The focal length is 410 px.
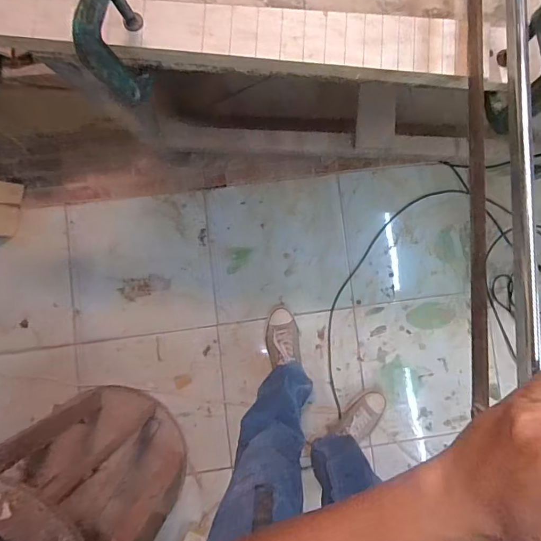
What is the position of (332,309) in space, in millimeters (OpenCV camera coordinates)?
(190, 110, 1191)

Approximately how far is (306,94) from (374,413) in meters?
0.950

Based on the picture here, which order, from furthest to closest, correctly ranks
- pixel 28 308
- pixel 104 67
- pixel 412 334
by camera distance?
pixel 28 308 → pixel 412 334 → pixel 104 67

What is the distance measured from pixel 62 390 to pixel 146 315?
0.961 feet

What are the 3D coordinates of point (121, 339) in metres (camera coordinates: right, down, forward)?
(-0.406, 0.185, 1.271)

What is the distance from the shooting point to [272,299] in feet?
3.993

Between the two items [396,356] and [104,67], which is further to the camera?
[396,356]

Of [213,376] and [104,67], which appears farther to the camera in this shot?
[213,376]

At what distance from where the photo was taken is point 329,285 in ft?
3.915

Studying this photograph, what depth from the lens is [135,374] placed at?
4.163 feet

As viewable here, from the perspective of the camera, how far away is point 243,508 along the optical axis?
0.643 metres

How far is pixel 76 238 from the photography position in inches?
50.20

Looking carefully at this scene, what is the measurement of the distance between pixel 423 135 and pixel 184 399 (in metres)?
0.971

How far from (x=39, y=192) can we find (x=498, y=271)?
138.5cm

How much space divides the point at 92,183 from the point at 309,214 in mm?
648

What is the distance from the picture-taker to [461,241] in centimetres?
113.9

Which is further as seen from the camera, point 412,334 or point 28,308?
point 28,308

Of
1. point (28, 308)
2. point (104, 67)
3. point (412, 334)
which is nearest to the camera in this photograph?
point (104, 67)

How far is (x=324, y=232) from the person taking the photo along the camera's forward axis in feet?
3.927

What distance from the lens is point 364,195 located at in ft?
3.838

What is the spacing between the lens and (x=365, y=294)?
1.180m

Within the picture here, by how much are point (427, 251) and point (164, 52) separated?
930mm

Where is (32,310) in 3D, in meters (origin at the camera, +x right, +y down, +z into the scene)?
(-0.652, 0.101, 1.291)
